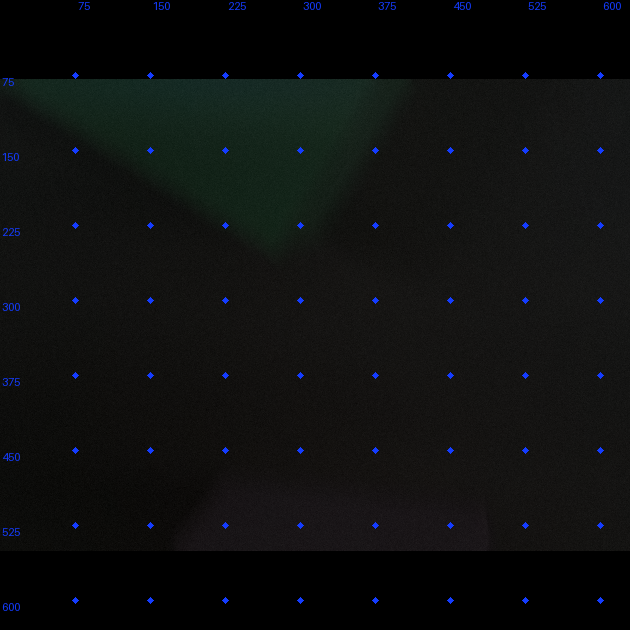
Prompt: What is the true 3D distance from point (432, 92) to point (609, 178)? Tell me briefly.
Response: Straight line: 4 cm.

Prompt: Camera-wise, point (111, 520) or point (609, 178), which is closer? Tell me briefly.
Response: Point (609, 178) is in front.

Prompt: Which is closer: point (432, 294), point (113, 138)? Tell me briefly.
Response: That would be point (113, 138).

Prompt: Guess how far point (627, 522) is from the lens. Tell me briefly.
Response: 16 cm, roughly.

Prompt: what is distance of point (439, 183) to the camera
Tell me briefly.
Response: Looks like 16 cm.

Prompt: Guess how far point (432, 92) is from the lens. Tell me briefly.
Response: It's roughly 15 cm from the lens.

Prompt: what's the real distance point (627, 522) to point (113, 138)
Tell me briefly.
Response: Looks like 14 cm.

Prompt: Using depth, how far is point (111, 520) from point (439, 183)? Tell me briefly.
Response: It's about 11 cm.

